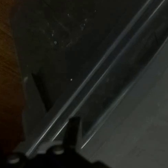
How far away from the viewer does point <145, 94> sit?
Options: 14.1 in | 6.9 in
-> 14.1 in
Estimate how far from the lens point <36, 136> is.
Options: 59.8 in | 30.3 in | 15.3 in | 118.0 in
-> 15.3 in
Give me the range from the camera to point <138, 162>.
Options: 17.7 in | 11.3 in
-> 17.7 in
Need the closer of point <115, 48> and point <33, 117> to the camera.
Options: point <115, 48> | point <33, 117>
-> point <115, 48>
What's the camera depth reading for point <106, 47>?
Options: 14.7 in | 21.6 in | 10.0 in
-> 14.7 in
